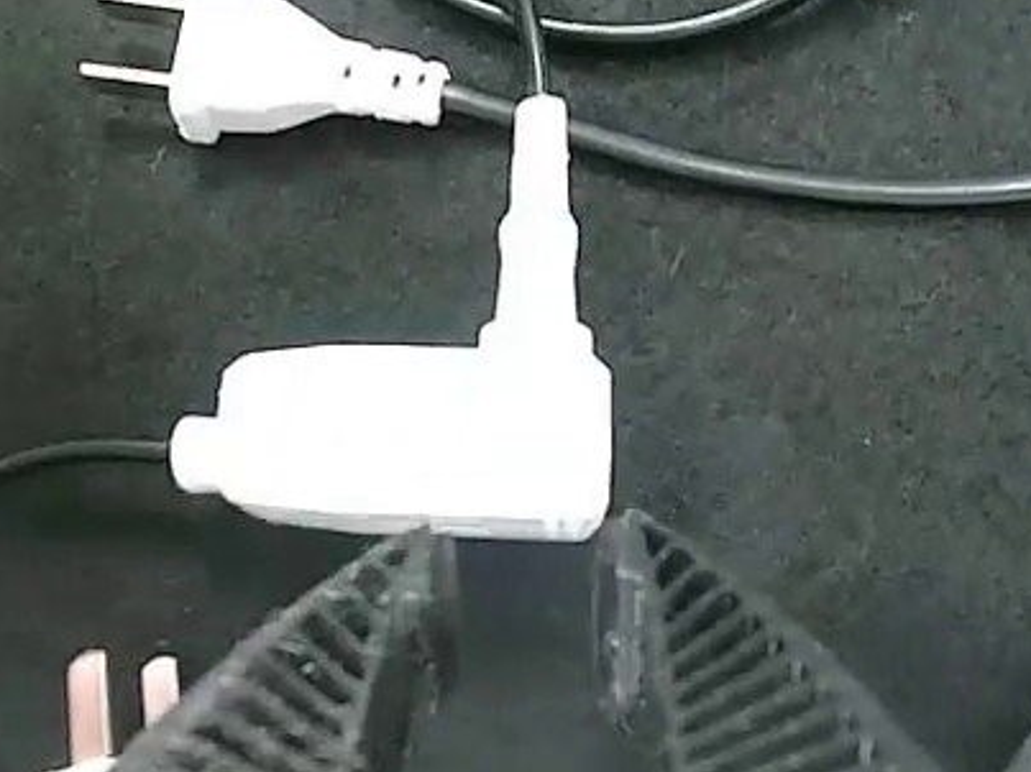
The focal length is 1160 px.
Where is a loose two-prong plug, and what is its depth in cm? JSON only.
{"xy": [254, 62], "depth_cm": 17.0}
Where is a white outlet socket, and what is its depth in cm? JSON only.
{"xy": [392, 440], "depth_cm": 14.1}
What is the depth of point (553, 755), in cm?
16.1
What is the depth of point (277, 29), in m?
0.171
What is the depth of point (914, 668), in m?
0.163
